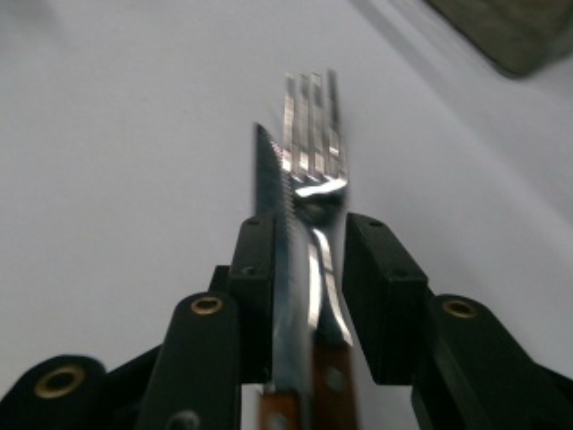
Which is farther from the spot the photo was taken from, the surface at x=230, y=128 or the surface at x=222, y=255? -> That would be the surface at x=230, y=128.
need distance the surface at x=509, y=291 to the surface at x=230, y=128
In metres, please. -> Estimated: 0.125 m.
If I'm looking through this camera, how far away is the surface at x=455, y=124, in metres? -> About 0.168 m.
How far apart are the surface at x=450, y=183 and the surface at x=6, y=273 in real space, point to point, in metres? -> 0.176 m
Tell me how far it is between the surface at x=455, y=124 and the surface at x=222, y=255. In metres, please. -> ~0.112 m
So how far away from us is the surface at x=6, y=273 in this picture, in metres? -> Close to 0.144 m.
